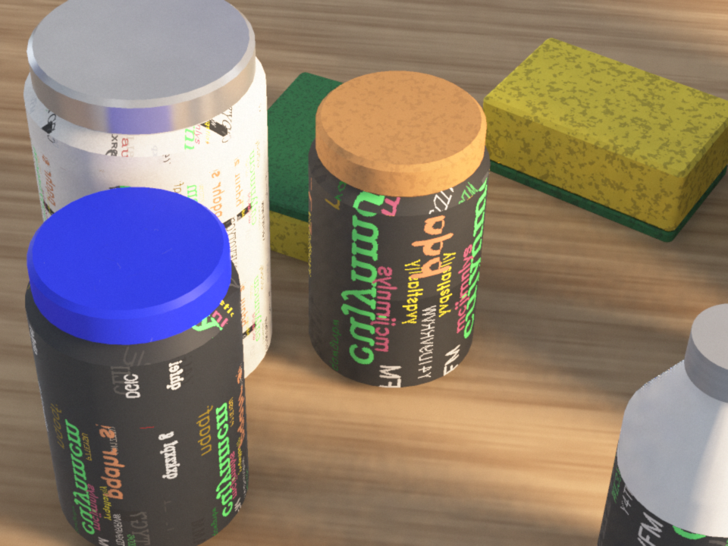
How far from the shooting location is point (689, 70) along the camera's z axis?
0.79 meters

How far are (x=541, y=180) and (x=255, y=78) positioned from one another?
210mm

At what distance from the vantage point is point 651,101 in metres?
0.70

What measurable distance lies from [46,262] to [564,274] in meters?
0.27

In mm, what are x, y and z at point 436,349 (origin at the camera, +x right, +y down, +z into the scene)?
(29, 31, 595)

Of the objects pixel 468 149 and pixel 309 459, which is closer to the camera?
pixel 468 149

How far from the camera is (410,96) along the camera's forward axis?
56.6 cm

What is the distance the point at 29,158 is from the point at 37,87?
0.21 meters

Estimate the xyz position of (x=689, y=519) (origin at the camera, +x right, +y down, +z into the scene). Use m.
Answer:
(0.099, 0.075, 0.450)

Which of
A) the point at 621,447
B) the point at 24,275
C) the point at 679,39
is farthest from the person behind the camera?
the point at 679,39

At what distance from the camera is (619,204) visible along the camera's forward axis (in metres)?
0.69

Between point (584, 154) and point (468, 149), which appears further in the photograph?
point (584, 154)

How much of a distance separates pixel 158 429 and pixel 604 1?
0.46 meters

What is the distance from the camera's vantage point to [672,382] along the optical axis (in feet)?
1.49

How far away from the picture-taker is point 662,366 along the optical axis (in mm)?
625

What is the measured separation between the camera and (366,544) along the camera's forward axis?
0.55m

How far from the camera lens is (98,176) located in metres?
0.52

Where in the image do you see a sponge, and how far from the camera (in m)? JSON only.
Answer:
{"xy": [607, 137], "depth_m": 0.677}
